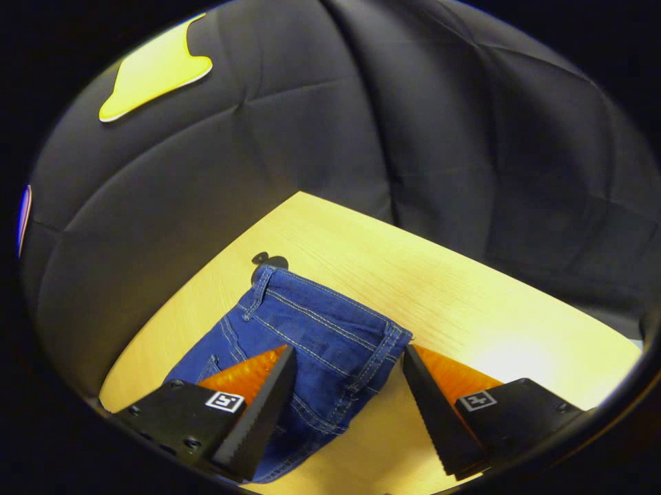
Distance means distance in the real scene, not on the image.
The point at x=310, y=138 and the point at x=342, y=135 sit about 7.0 centimetres from each other.
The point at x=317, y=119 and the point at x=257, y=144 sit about 11.7 centimetres from each other.
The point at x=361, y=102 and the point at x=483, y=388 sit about 48.5 centimetres from each other.
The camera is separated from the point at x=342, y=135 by 36.8 centimetres.
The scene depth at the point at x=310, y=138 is 33.7 centimetres.
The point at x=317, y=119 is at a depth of 32.0 centimetres.
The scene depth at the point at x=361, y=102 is 34.1 centimetres.
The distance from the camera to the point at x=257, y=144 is 29.0 centimetres.
